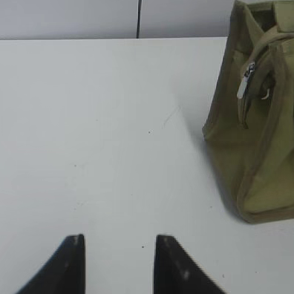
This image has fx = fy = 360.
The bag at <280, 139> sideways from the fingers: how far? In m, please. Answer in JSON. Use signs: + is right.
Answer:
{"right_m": 0.166}
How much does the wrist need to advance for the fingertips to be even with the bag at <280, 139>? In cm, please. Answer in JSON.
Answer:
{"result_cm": 26.1}
